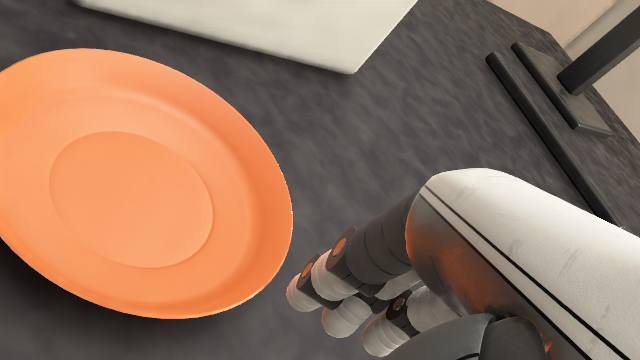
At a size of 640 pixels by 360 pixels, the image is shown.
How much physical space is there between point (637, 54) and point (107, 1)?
10.800ft

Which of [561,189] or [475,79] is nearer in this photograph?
[561,189]

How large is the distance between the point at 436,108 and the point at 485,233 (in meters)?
0.937

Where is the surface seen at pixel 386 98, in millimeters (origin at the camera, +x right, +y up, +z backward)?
(116, 142, -926)

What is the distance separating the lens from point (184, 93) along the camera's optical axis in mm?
561

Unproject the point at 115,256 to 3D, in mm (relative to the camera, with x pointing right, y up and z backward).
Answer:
(-167, -63, -435)

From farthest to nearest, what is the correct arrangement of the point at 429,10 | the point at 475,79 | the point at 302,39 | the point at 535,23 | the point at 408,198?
the point at 535,23 > the point at 429,10 > the point at 475,79 > the point at 302,39 > the point at 408,198

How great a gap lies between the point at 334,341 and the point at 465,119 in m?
0.685

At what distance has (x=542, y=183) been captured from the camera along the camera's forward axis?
3.675 feet

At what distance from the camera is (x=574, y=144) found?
1435 mm

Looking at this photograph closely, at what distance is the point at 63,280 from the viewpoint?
0.373 meters

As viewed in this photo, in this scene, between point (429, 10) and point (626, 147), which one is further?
point (626, 147)

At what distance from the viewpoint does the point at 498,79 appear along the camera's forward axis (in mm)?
1360

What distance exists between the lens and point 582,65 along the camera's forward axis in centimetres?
158.3

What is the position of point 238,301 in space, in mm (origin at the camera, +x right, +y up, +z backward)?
(-65, -97, -425)

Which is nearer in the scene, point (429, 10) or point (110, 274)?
point (110, 274)

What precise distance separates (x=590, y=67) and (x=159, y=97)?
1.418m

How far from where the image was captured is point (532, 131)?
129.0cm

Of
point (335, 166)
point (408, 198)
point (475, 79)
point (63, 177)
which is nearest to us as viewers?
point (408, 198)

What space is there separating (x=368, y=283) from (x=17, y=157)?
342 mm

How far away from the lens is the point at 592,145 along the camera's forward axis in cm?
153.6

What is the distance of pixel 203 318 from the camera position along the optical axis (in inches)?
17.98
